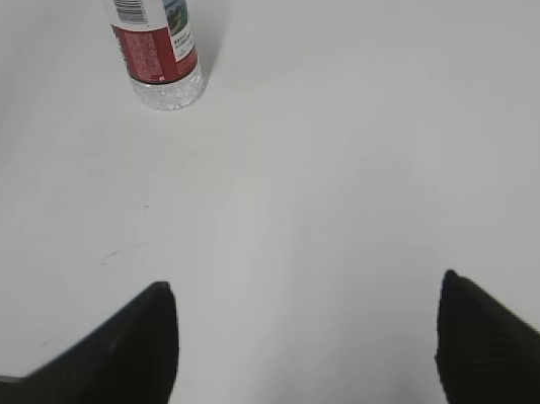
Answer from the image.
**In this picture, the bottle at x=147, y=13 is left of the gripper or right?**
The bottle at x=147, y=13? left.

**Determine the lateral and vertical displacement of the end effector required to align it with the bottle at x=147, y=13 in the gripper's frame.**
Move the gripper 0.116 m left and 0.050 m up.

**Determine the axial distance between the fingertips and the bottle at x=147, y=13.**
0.310 m forward.

